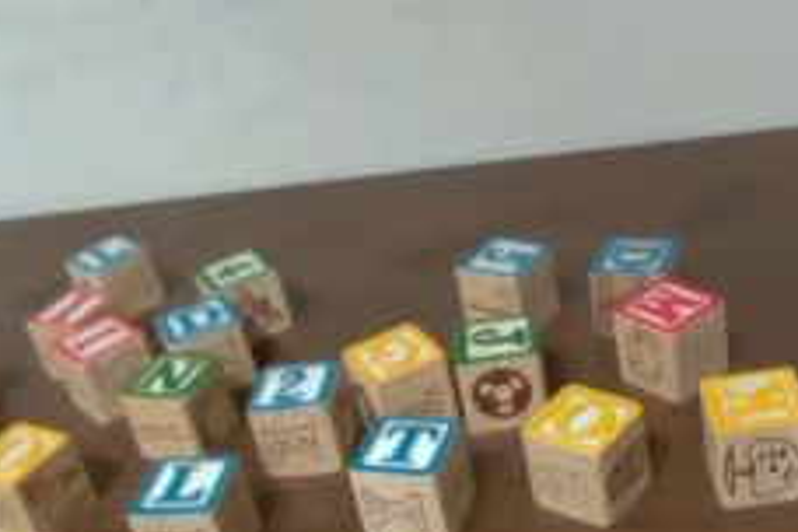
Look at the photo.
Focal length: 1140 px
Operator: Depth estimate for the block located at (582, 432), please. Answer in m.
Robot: 0.356
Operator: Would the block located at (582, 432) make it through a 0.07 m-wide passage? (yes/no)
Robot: Yes
